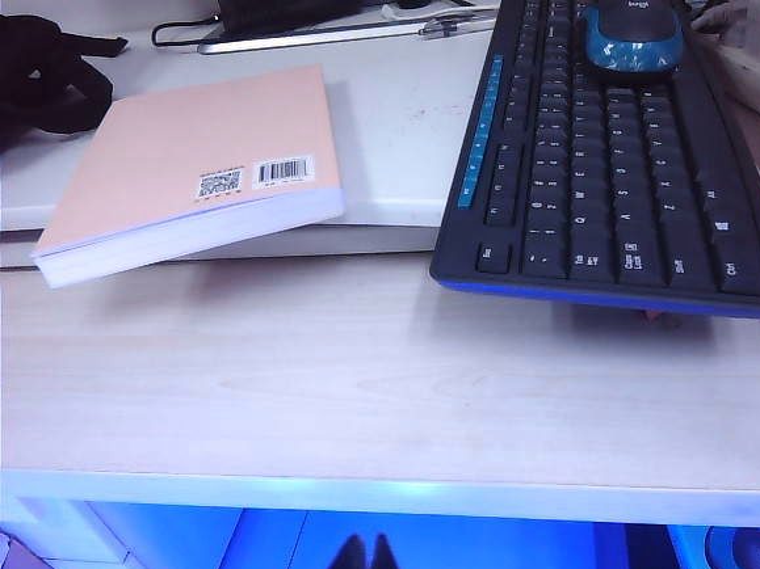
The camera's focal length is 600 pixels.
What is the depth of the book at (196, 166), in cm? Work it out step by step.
Actual size ≈ 16.0 cm
Edges: (59, 201), (331, 133)
Apparent size = √((331 - 59)² + (201 - 133)²) = 280 px
Distance from the camera = focal length · actual size / apparent size = 600 · 16.0 / 280 = 34.3 cm
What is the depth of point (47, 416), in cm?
31.7
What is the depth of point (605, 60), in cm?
34.6
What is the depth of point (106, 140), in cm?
39.9
